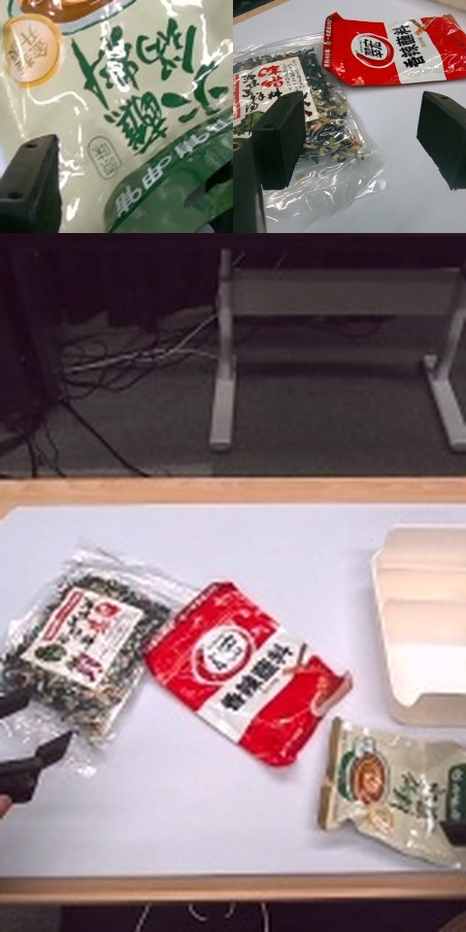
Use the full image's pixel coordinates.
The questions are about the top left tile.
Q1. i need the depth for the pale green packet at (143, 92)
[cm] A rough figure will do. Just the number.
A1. 14

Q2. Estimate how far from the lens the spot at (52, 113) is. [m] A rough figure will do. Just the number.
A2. 0.15

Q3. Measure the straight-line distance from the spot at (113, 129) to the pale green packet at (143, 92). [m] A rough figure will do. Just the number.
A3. 0.02

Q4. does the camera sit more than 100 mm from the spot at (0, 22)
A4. Yes.

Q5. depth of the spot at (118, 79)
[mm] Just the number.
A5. 145

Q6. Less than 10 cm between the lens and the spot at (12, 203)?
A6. Yes.

